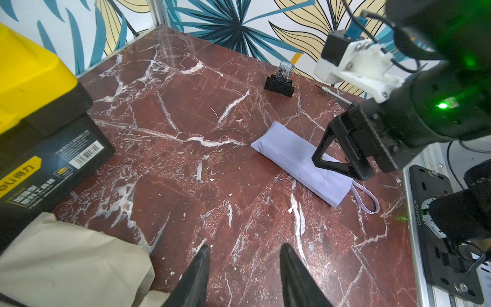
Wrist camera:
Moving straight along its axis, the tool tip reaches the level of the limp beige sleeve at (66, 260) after 6.5 centimeters.
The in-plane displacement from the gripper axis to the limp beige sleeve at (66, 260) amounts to 21.2 centimeters to the left and 11.1 centimeters down.
